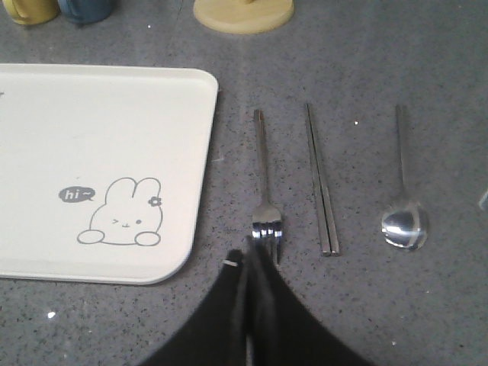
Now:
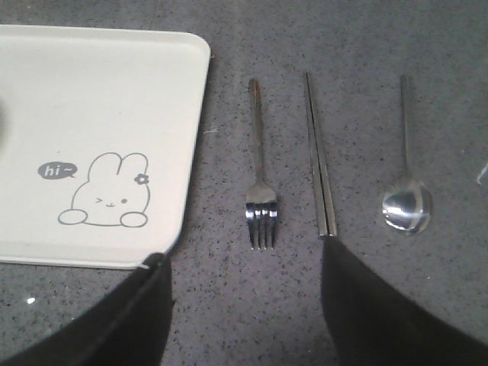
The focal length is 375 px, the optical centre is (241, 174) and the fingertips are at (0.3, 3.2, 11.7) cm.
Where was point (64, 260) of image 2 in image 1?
[83, 276]
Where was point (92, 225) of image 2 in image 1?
[109, 244]
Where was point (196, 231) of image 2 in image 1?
[206, 249]
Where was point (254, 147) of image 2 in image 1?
[259, 171]
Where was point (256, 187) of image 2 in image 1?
[262, 208]
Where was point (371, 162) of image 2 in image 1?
[370, 184]
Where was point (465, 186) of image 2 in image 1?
[460, 206]
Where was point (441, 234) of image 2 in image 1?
[438, 251]
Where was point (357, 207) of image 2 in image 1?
[358, 226]
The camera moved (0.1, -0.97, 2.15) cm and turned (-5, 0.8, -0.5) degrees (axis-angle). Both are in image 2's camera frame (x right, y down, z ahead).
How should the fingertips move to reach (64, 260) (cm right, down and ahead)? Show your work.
In image 1: (83, 276)
Lens distortion: small
With the camera's turn undone = (83, 276) rotated by (5, -0.8, 0.5) degrees = (79, 241)
Parallax in y = 241 - 260 = -19 px
Pixels from centre = 241 - 174 = 67 px
Depth = (focal length * move down - pixels from centre * move ahead) / parallax = (375 * (-0.97) - 67 * 2.15) / (-19) = (-363.75 - 144.05) / (-19) = -507.8 / (-19) = 26.7 cm
Right of the camera = (x - centre x) * depth / focal length = (64 - 241) * 26.7 / 375 = -12.6 cm
Down from the camera = (y - centre y) * depth / focal length = (260 - 174) * 26.7 / 375 = 6.1 cm
Offset = (right, down, depth) - fingertips = (-12.6, 6.1, 26.7) - (0.3, 3.2, 11.7) = (-12.9, 2.9, 15.0) cm
Between the fingers? no
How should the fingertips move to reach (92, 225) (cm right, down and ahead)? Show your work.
In image 1: (109, 244)
Lens distortion: small
With the camera's turn undone = (109, 244) rotated by (5, -0.8, 0.5) degrees = (104, 210)
Parallax in y = 210 - 225 = -15 px
Pixels from centre = 210 - 174 = 36 px
Depth = (focal length * move down - pixels from centre * move ahead) / parallax = (375 * (-0.97) - 36 * 2.15) / (-15) = (-363.75 - 77.4) / (-15) = -441.15 / (-15) = 29.4 cm
Right of the camera = (x - centre x) * depth / focal length = (92 - 241) * 29.4 / 375 = -11.7 cm
Down from the camera = (y - centre y) * depth / focal length = (225 - 174) * 29.4 / 375 = 4.0 cm
Offset = (right, down, depth) - fingertips = (-11.7, 4.0, 29.4) - (0.3, 3.2, 11.7) = (-12.0, 0.8, 17.7) cm
Between the fingers? no
